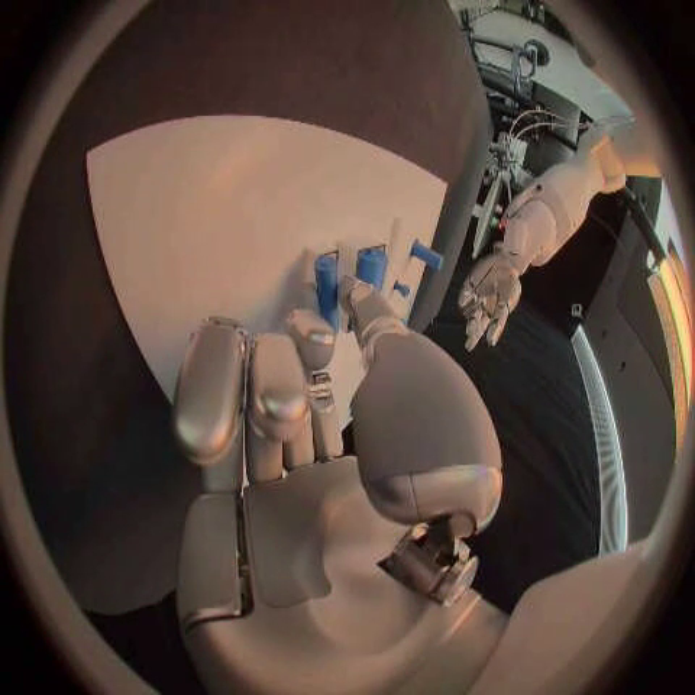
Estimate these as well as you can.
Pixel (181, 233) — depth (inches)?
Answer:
2.8 in.
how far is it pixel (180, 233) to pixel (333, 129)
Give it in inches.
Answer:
4.4 in.
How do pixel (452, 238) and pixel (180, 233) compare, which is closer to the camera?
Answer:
Pixel (180, 233).
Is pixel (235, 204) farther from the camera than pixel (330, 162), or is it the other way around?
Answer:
Pixel (330, 162).
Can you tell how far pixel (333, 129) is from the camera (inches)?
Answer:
4.1 in.
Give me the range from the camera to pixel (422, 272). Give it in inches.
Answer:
15.1 in.
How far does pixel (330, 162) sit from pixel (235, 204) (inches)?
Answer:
2.9 in.
